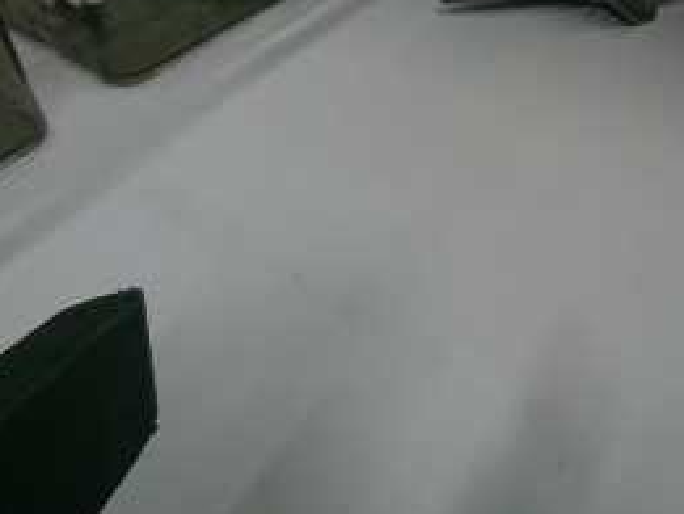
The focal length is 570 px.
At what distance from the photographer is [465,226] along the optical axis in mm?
173

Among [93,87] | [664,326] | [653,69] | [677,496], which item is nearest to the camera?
[677,496]

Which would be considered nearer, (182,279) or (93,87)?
(182,279)

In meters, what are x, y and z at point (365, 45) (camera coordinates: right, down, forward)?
(0.010, -0.086, 0.235)

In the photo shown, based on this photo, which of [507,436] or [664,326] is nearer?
[507,436]

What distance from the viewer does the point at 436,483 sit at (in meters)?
0.124

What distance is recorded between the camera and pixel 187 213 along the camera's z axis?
17.2 cm

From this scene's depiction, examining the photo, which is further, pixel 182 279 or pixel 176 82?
pixel 176 82

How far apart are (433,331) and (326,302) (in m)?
0.030

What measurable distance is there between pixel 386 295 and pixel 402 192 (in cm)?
4.1

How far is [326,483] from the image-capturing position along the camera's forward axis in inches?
4.85

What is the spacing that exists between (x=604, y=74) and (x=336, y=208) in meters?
0.139

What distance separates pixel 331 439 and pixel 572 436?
0.058m

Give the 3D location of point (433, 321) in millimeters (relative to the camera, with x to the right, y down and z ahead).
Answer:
(25, 17, 151)

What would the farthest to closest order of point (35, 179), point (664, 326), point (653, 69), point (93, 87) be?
1. point (653, 69)
2. point (93, 87)
3. point (35, 179)
4. point (664, 326)

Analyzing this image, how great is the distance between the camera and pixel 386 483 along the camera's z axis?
12.4cm

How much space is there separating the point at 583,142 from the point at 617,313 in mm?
75

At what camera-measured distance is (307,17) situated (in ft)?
0.808

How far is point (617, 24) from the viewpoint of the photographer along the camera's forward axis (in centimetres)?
25.9

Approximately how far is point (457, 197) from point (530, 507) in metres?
0.096

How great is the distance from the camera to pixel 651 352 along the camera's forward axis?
14.8 centimetres

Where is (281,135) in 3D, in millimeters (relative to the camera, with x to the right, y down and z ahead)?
(-20, -41, 196)

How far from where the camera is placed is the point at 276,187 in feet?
0.592
